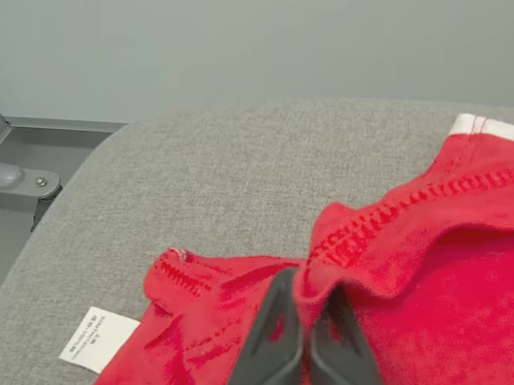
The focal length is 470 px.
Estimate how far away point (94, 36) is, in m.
0.60
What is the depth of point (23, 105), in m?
0.73
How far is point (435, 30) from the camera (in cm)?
50.3
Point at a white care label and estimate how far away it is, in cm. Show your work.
Position in the image: (96, 338)
Endpoints: (81, 366), (116, 313)
Size in the image = sqrt((116 - 81)^2 + (366 - 313)^2) = 64 px
Actual size: about 2.5 cm
Depth = focal length * actual size / size in the image = 470 * 2.5 / 64 = 18.4 cm
